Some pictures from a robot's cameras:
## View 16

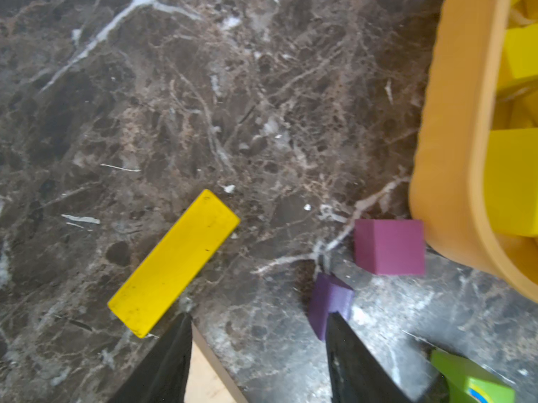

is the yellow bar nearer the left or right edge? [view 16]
left

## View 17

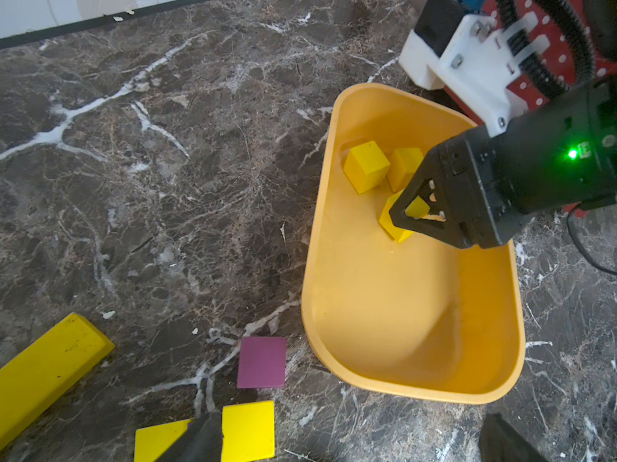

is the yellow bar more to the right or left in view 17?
left

